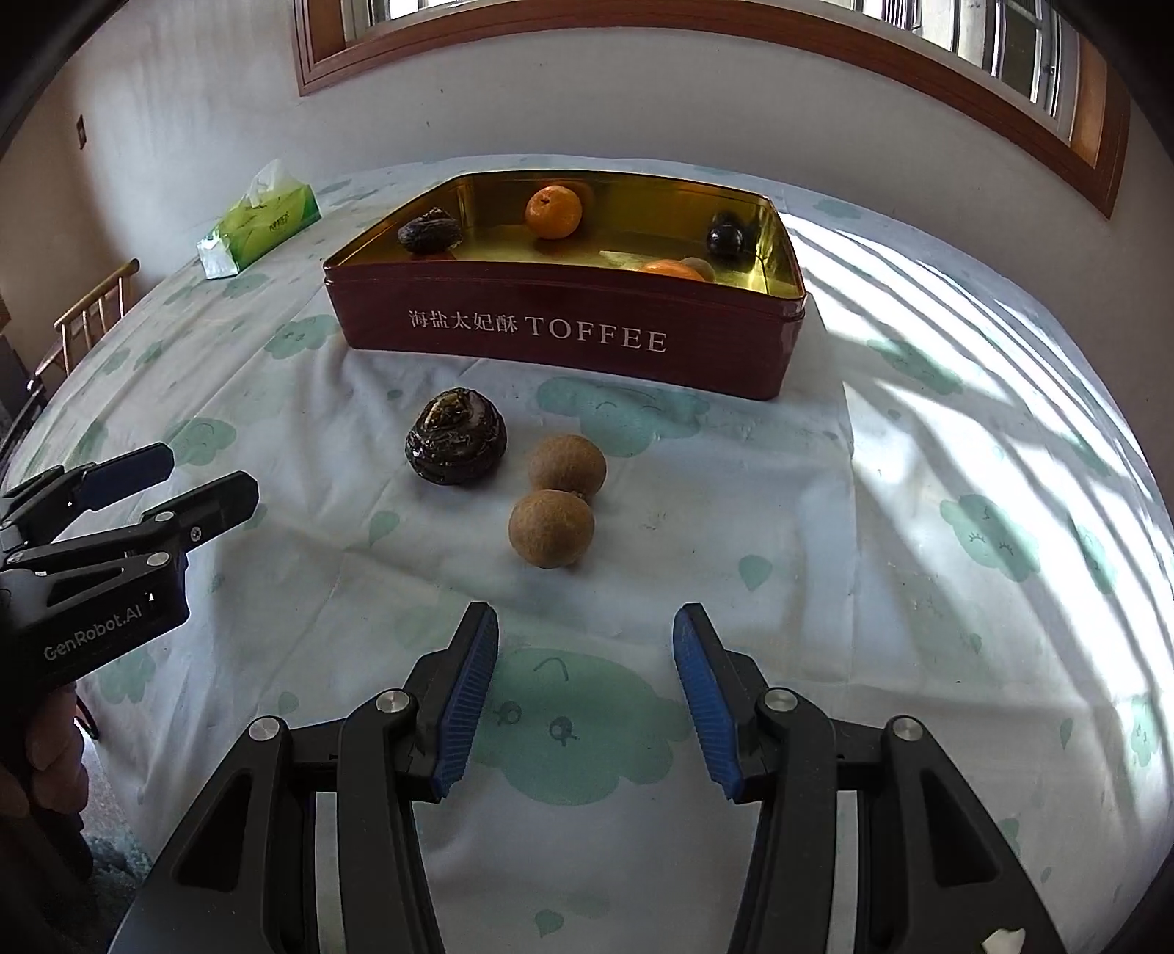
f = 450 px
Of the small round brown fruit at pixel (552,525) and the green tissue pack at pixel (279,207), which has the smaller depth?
small round brown fruit
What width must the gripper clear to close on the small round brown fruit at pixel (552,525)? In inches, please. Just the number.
1.0
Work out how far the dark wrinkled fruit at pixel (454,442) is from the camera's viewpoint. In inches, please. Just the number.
5.8
